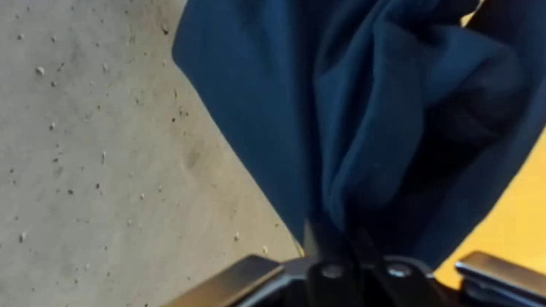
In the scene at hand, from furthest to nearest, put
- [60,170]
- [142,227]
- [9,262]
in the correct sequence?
1. [142,227]
2. [60,170]
3. [9,262]

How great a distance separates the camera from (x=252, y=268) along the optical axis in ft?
0.413

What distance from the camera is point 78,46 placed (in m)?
0.330

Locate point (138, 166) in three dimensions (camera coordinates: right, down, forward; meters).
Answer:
(-0.094, 0.009, 0.375)

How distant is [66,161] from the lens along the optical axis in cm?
30.8

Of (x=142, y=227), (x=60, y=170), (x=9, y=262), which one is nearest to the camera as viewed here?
(x=9, y=262)

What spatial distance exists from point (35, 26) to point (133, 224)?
13.9 centimetres

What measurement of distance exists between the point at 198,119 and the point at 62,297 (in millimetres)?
215

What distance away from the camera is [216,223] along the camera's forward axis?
477 mm

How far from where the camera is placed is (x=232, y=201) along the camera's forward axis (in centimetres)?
51.5

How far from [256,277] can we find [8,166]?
0.647 ft

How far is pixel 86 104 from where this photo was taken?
331mm

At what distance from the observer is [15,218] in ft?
0.878

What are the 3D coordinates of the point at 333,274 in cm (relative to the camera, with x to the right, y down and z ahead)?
(1.4, 2.8, 12.3)

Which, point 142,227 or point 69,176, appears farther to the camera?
point 142,227

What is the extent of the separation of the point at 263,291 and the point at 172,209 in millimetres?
303

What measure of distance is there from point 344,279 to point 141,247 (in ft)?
0.890

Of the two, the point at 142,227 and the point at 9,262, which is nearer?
the point at 9,262

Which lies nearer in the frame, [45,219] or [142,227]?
[45,219]

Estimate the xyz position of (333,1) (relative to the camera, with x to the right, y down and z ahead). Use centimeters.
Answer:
(1.9, -4.7, 17.5)

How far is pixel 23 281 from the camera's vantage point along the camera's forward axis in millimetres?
266

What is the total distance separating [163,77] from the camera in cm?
41.9

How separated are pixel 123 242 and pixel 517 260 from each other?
457 mm
